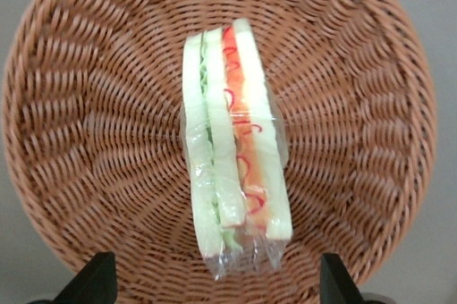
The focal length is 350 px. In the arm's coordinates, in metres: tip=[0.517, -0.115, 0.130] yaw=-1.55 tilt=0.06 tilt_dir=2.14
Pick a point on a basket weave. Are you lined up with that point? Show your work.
Basket weave: pixel (92, 105)
Where the gripper would land: (220, 258)
Error right in the picture: about -0.117 m
Error up in the picture: about 0.064 m
Picture right, in the arm's axes = (cos(yaw), sin(yaw)) = (cos(-1.55), sin(-1.55)) = (0.021, -1.000)
Picture up, in the arm's axes = (-sin(yaw), cos(yaw)) = (1.000, 0.021)
Move = error right * picture right + error up * picture up = -0.117 * (0.021, -1.000) + 0.064 * (1.000, 0.021) = (0.062, 0.118) m
New position = tip + move = (0.517, -0.115) + (0.062, 0.118) = (0.579, 0.003) m
Length of the move = sqrt(0.062^2 + 0.118^2) = 0.133 m
Lined up (within 0.02 m)? 0.133 >= 0.02, so no
